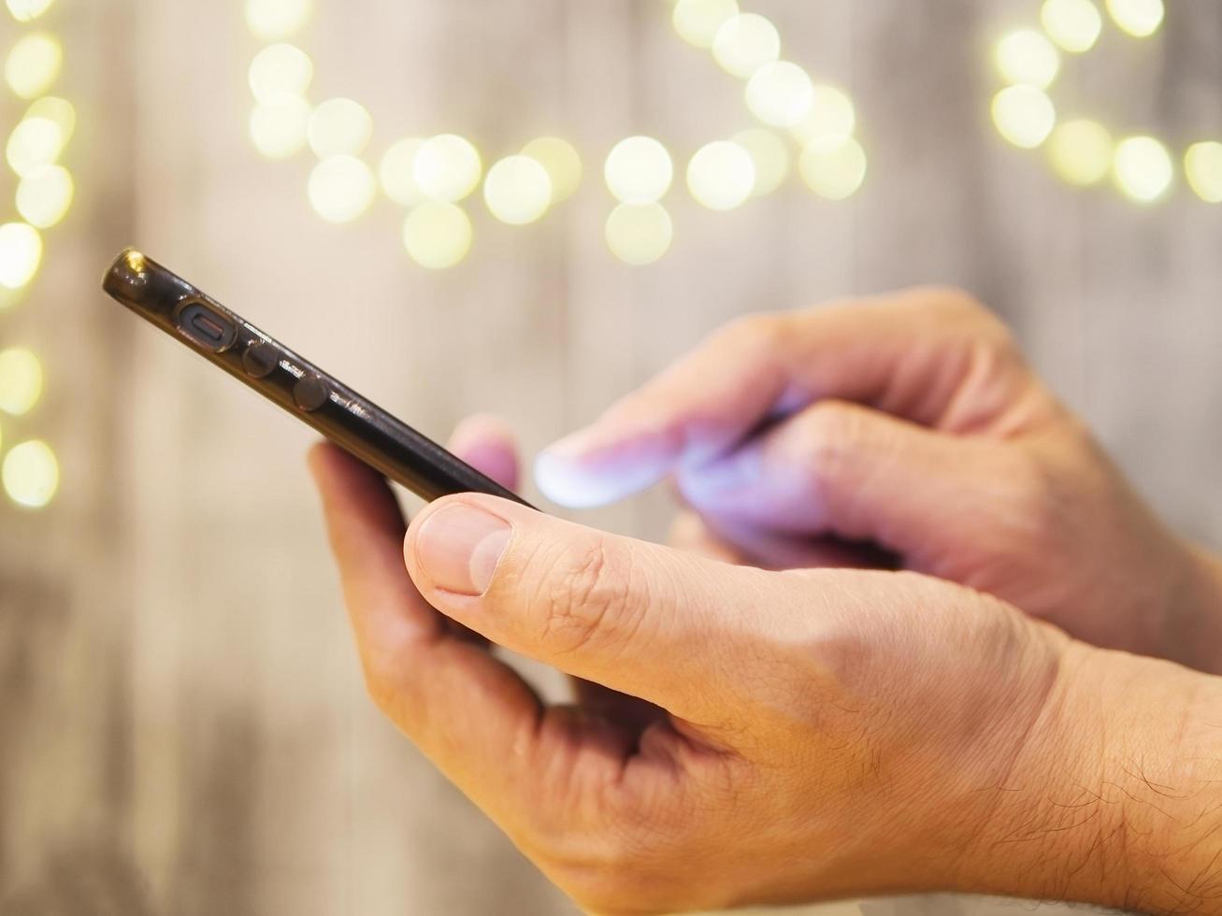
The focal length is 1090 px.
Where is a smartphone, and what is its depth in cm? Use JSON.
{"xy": [294, 381], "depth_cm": 21.3}
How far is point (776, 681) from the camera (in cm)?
19.8
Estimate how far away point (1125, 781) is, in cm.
22.2
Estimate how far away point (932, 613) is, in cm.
22.2
